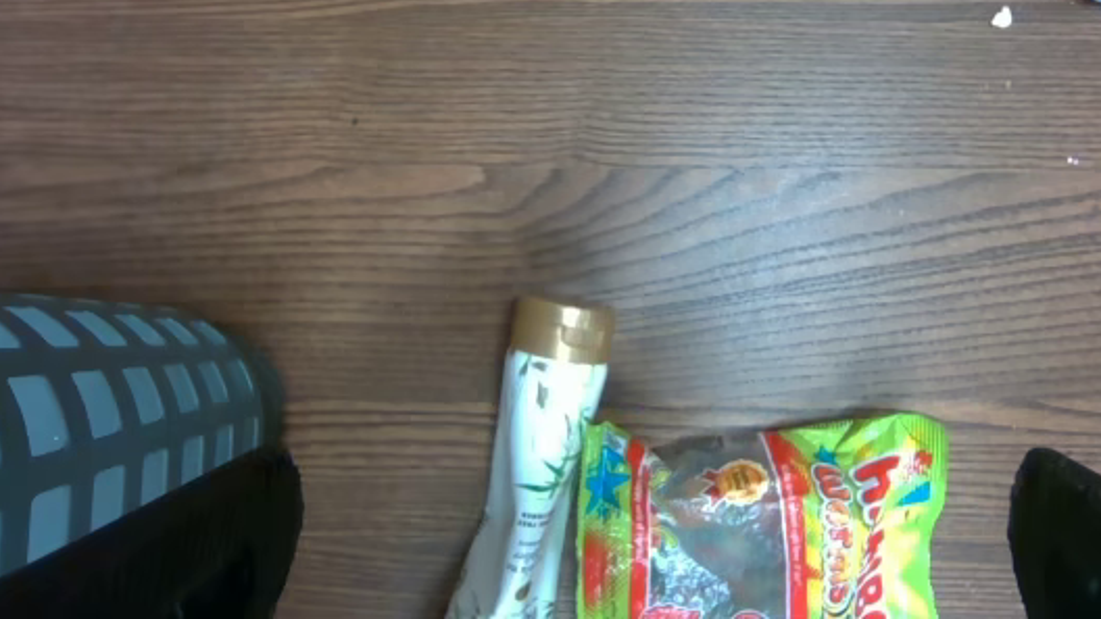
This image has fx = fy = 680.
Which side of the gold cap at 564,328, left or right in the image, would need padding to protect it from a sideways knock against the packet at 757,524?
right

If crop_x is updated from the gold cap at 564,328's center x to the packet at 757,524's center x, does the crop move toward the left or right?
right

